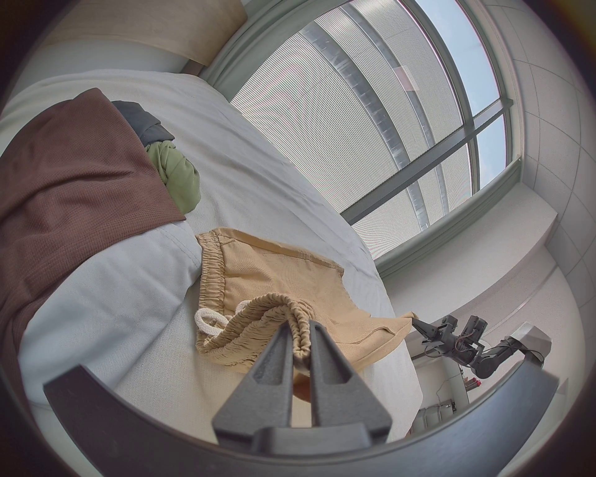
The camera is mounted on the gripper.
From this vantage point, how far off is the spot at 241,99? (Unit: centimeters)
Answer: roughly 82.2 cm
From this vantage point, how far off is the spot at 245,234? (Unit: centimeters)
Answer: roughly 26.7 cm
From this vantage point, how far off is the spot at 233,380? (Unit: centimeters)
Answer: roughly 14.3 cm
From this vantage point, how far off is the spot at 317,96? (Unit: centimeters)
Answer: roughly 86.1 cm
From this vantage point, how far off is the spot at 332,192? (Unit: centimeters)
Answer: roughly 138.2 cm
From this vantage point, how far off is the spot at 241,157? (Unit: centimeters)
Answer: roughly 45.6 cm
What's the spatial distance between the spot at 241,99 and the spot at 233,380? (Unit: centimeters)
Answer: roughly 131.9 cm
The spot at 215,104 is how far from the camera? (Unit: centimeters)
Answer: roughly 55.2 cm
